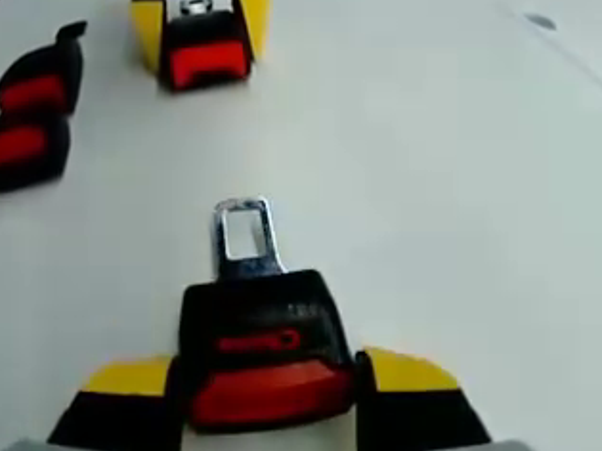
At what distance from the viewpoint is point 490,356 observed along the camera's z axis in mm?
134

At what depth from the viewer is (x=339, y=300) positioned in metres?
0.147

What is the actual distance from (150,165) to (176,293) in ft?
0.241

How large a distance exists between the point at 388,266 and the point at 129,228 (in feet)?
0.358

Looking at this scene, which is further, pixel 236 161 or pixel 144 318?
pixel 236 161

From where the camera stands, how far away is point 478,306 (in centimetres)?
14.6

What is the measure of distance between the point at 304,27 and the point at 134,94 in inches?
5.47

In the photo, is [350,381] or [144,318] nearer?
[350,381]

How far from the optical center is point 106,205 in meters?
0.169

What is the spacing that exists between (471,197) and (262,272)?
10.5 cm

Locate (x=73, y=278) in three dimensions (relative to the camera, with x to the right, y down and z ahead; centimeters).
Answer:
(-9.2, 2.4, 14.6)

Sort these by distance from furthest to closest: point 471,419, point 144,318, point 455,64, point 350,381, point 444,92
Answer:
1. point 455,64
2. point 444,92
3. point 144,318
4. point 350,381
5. point 471,419

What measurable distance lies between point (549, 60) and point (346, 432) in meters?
0.326

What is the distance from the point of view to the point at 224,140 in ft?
0.648

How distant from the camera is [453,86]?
23.7 cm

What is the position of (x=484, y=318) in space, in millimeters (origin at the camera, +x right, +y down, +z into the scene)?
(72, 37, 143)

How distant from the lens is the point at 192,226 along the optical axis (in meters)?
0.165

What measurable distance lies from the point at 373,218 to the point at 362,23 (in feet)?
0.639

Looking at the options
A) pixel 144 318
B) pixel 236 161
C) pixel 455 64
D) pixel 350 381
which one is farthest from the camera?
pixel 455 64

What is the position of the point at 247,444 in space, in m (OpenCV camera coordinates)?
(-0.015, 0.070, 0.115)

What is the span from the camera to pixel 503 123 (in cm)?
21.7

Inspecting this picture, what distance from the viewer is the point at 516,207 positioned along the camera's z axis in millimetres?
177
